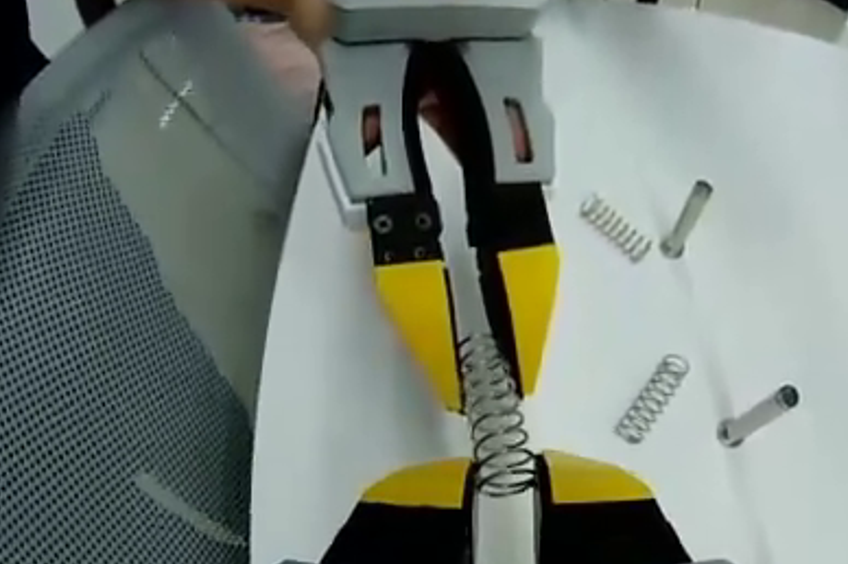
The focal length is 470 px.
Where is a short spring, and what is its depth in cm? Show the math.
Pixel: (595, 210)
Edges: (583, 201), (645, 253)
Size in pixels = sqrt((645 - 583)**2 + (253 - 201)**2) = 81 px
Real size ~ 5.3 cm
Distance from the camera = focal length * real size / size in pixels = 470 * 5.3 / 81 = 30.8 cm
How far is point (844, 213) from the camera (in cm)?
32.1
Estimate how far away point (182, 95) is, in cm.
23.1
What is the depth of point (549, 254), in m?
0.150
